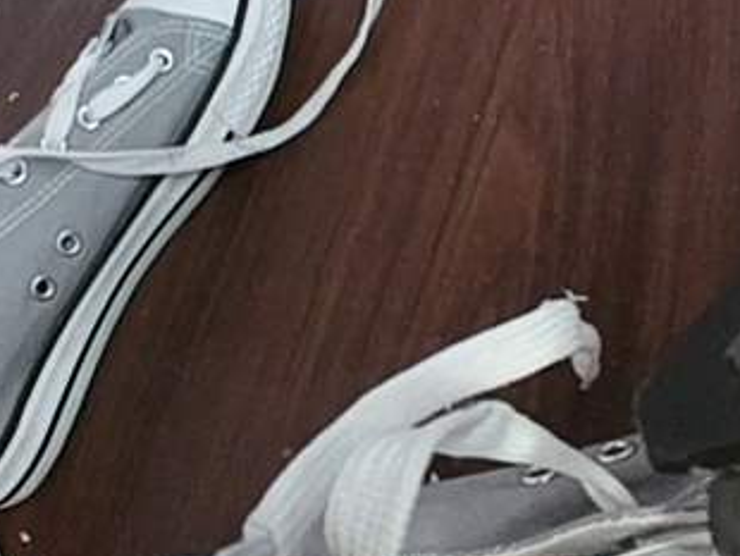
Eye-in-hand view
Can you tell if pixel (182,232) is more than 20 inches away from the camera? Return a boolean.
false
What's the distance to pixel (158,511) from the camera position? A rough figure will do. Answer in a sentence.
I'd say 10 inches.
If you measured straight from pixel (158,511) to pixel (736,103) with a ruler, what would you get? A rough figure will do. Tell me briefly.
About 9 inches, straight-line.
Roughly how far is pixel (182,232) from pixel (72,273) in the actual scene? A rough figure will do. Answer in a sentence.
I'd say 2 inches.
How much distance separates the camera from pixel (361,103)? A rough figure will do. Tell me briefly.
12 inches.
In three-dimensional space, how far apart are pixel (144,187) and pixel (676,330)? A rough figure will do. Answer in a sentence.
They're about 7 inches apart.
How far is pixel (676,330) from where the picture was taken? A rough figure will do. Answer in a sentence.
It's roughly 9 inches from the lens.
